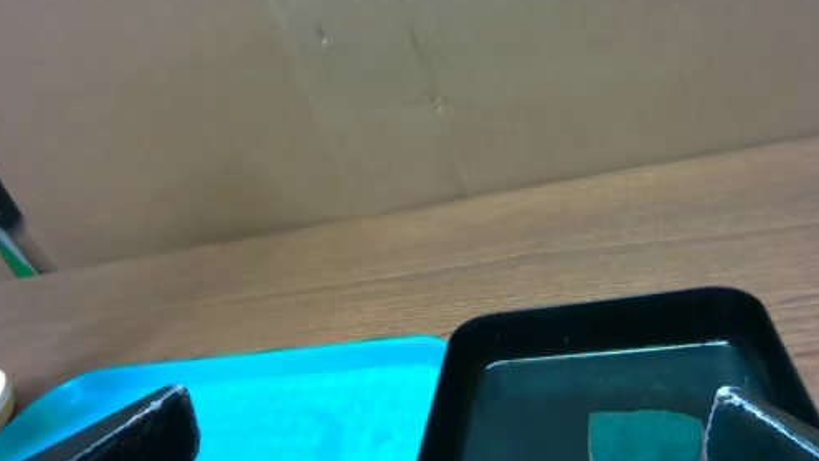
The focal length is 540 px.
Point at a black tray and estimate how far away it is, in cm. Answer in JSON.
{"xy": [547, 364], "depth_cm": 35.8}
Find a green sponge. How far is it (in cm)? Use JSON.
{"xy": [643, 441], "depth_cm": 25.3}
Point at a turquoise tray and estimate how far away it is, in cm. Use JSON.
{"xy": [312, 413], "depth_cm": 38.7}
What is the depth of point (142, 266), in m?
0.775
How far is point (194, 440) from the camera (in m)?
0.096
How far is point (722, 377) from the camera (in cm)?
30.7
